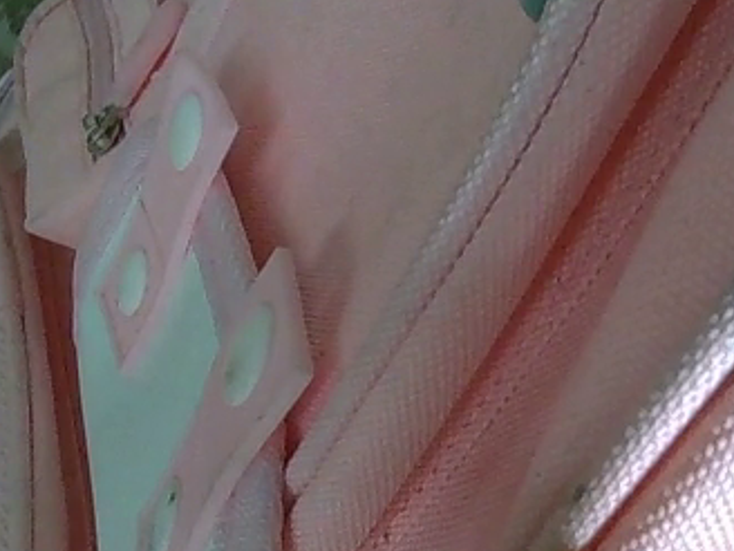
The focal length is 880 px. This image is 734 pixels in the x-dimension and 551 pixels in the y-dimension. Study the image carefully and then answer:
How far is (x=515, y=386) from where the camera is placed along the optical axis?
96 mm

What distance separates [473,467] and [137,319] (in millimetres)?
95

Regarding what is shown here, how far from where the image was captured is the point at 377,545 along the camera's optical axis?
4.15 inches

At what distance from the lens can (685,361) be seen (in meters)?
0.069

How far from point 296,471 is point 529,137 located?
55 millimetres

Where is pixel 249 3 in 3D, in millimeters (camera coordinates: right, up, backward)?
(-23, 55, -189)

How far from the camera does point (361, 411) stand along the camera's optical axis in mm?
107

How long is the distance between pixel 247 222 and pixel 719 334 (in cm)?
11.2

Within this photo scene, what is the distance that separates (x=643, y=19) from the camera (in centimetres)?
8.7

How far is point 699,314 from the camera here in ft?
0.228

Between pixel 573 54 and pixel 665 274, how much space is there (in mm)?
27

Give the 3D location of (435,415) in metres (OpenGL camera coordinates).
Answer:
(0.008, -0.016, -0.101)

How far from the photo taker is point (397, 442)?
0.338 ft

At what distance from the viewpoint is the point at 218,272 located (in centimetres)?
15.7

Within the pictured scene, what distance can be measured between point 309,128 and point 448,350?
75mm

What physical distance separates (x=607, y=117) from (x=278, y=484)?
0.067 metres

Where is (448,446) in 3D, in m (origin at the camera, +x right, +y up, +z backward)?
(0.010, -0.020, -0.101)

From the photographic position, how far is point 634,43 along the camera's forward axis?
0.088 metres

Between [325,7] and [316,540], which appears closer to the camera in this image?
[316,540]

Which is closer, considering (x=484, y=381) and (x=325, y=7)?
(x=484, y=381)
